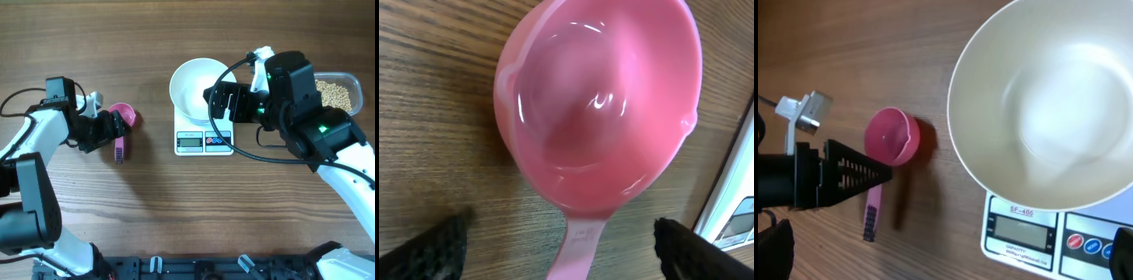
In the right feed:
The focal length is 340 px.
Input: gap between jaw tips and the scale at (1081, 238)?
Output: Measured from the fingertips, the scale at (1081, 238) is 22.8cm away.
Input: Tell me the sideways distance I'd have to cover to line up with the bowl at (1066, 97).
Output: Centering the tool tip on the bowl at (1066, 97) calls for a sideways translation of 10.0cm to the right.
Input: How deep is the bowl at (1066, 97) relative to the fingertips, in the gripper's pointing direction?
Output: The gripper's remaining advance to be level with the bowl at (1066, 97) is 21.2cm.
